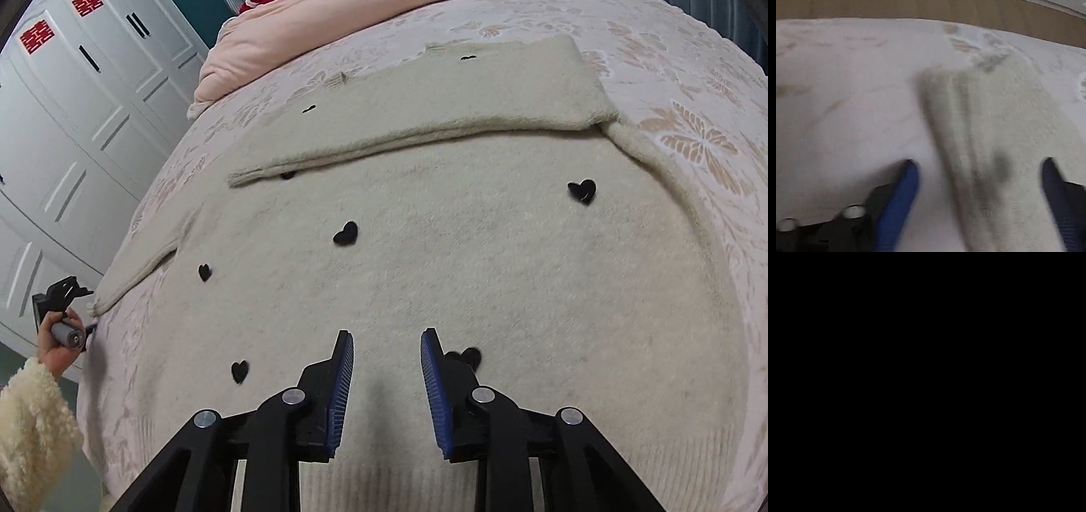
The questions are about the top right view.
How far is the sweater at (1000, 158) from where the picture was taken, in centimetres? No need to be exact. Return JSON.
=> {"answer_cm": 15}
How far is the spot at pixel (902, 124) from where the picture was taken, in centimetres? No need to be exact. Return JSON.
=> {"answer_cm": 13}
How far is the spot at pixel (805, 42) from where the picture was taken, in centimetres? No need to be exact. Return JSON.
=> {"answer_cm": 13}
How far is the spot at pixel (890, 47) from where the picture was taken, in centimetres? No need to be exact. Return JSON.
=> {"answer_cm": 14}
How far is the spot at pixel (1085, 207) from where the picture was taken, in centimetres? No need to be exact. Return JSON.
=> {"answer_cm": 7}
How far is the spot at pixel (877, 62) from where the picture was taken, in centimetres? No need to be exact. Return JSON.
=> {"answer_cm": 14}
